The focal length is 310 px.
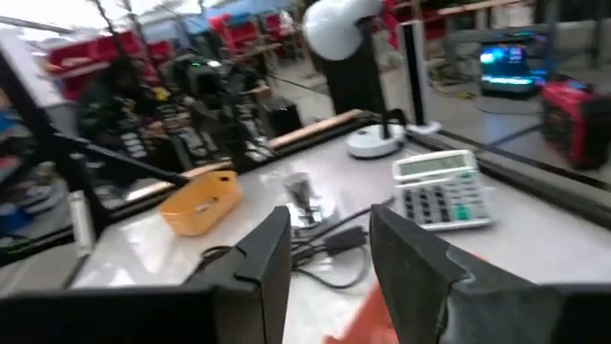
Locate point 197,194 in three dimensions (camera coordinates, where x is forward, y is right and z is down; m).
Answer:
(0.674, -0.235, 0.049)

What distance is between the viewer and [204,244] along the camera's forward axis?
541 mm

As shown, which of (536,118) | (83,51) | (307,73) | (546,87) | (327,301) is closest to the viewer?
(327,301)

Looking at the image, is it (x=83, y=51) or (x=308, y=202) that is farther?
(x=83, y=51)

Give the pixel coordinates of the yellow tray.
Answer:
[201, 203]

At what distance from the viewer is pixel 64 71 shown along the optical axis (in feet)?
9.901

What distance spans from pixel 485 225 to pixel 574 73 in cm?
282.5

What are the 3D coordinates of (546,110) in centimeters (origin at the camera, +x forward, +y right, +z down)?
(205.6, 160.6, -41.1)

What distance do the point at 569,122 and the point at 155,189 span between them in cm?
222.4

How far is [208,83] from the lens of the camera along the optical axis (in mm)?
587

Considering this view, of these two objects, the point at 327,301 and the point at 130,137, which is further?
the point at 130,137

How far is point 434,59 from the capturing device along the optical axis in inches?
145.02

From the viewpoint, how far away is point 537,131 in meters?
2.181

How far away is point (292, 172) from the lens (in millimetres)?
702

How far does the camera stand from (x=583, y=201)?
0.369m

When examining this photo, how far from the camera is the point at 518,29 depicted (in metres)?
2.658

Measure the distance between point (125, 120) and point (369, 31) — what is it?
165.6cm

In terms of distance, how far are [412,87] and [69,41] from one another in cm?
355.1
